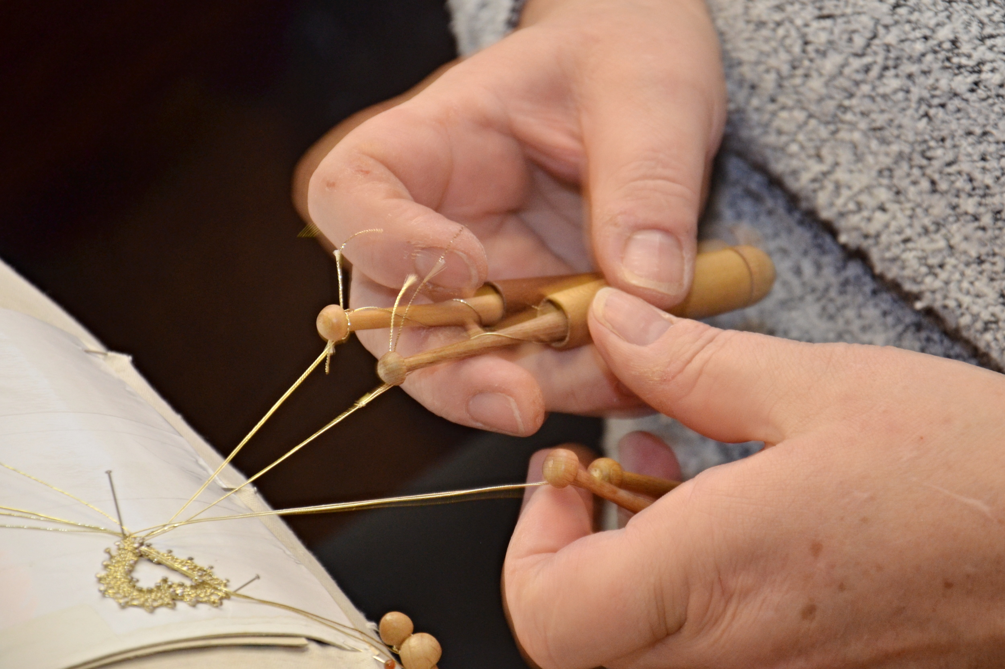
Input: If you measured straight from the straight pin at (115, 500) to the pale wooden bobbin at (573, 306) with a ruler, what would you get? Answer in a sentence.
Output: That's roughly 0.11 m.
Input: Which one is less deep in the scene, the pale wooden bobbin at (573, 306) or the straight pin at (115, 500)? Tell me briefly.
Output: The straight pin.
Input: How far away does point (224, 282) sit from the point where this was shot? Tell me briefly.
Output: Roughly 0.34 m.
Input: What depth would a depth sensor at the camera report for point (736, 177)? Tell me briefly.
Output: About 0.32 m.
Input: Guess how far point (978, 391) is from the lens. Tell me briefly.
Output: Estimated at 0.20 m.
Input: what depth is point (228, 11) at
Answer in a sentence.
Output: That's 0.33 m.
